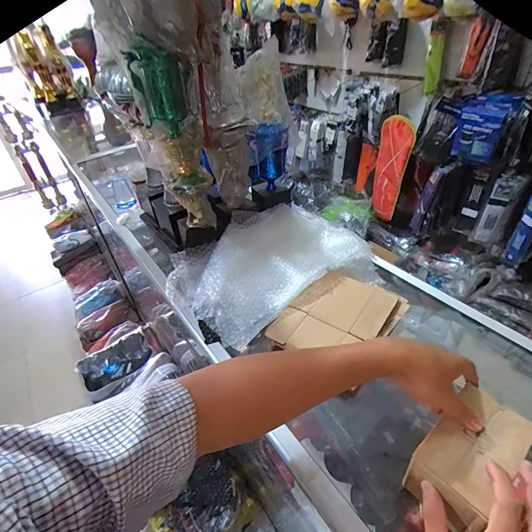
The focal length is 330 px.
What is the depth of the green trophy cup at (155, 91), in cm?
58.4
